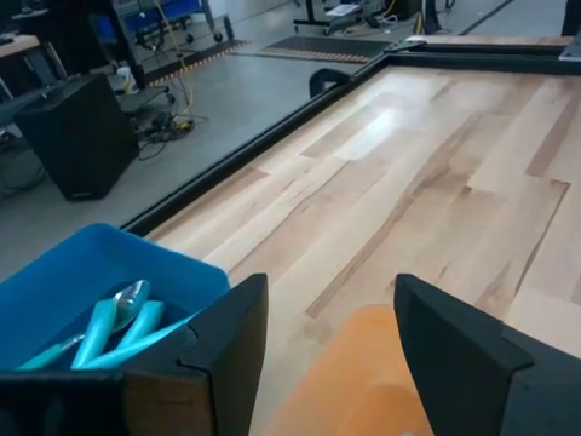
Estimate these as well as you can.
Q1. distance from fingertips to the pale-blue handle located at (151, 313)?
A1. That's about 26.6 centimetres.

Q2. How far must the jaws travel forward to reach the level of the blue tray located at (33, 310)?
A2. 19.1 centimetres from the fingertips.

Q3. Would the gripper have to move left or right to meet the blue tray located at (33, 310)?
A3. Easy: left.

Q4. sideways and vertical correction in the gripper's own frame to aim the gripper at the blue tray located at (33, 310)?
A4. Shift 23.8 centimetres to the left and 13.1 centimetres down.

